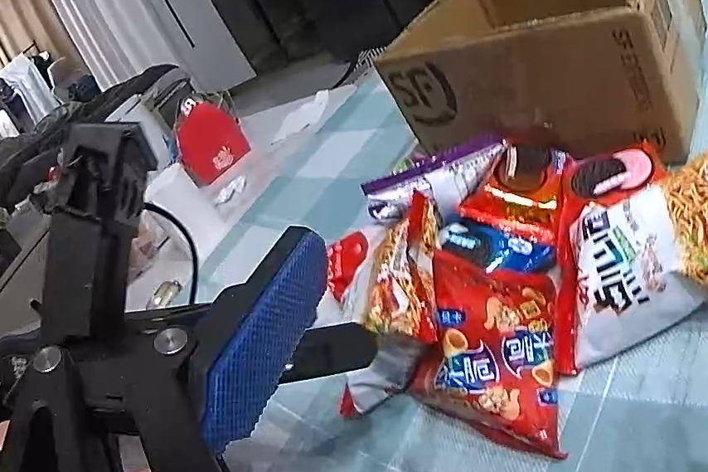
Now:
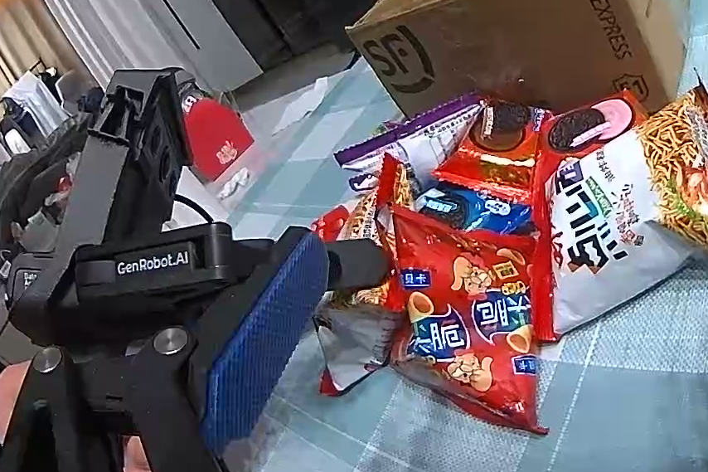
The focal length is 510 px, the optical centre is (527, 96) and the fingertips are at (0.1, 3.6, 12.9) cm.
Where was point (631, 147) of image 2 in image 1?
[655, 200]
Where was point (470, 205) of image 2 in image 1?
[493, 242]
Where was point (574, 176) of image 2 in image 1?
[601, 224]
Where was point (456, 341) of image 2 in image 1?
[487, 374]
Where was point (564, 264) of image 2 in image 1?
[589, 305]
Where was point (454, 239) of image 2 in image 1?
[486, 279]
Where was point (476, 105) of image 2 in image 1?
[499, 145]
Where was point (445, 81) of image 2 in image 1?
[468, 118]
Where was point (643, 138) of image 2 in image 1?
[667, 193]
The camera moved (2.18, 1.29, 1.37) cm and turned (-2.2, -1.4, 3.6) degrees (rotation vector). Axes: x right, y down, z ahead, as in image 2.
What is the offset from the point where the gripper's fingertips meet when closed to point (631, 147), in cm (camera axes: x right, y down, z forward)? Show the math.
Match in image 1: (655, 200)
Lens distortion: too large to triangulate
Estimated depth ≈ 19.8 cm
Right of the camera = (x − centre x) × depth ÷ focal length = (631 − 527) × 19.8 ÷ 510 = 4.0 cm
Down from the camera = (y − centre y) × depth ÷ focal length = (147 − 96) × 19.8 ÷ 510 = 2.0 cm
Offset = (right, down, depth) − fingertips = (4.0, 2.0, 19.8) − (0.1, 3.6, 12.9) = (3.9, -1.6, 6.9) cm
Between the fingers? no
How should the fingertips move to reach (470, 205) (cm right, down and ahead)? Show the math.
Match in image 1: (493, 242)
Lens distortion: small
Corrected for the turn = (493, 242) rotated by (2.2, 1.4, -3.6) degrees = (514, 222)
Parallax in x = 514 − 470 = 44 px
Pixels from centre = 514 − 527 = -13 px
Depth = (focal length × move right − pixels from centre × move ahead) ÷ parallax = (510 × 2.18 − (-13) × 1.37) ÷ 44 = (1111.8 − (-17.81)) ÷ 44 = 1129.61 ÷ 44 = 25.7 cm
Right of the camera = (x − centre x) × depth ÷ focal length = (470 − 527) × 25.7 ÷ 510 = -2.9 cm
Down from the camera = (y − centre y) × depth ÷ focal length = (205 − 96) × 25.7 ÷ 510 = 5.5 cm
Offset = (right, down, depth) − fingertips = (-2.9, 5.5, 25.7) − (0.1, 3.6, 12.9) = (-3.0, 1.9, 12.8) cm
Between the fingers? no
